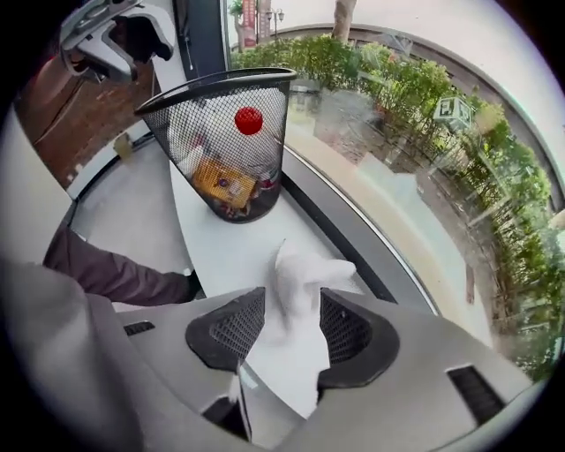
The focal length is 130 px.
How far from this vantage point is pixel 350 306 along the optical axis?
0.07 m

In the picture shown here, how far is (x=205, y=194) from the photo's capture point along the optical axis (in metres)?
0.21

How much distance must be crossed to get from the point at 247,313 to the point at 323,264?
0.501 ft

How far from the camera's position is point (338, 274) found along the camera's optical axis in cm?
20.4

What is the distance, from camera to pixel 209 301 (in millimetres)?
72

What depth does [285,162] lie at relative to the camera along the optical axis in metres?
0.30

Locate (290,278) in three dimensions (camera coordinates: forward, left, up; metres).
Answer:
(0.199, -0.006, -0.082)

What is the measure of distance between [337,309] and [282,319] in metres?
0.16

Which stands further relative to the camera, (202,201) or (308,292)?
(202,201)

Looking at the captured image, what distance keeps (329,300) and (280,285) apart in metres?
0.14

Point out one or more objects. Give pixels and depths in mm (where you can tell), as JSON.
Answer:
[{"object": "cloth", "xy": [300, 283], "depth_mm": 193}, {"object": "bin", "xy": [222, 116]}]

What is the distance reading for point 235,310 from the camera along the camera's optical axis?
0.07 m

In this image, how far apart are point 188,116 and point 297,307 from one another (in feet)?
0.95

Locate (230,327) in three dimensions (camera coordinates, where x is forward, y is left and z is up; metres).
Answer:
(0.065, 0.033, -0.060)

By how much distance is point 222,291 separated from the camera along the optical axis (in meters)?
0.21

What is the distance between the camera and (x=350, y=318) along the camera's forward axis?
6.5cm
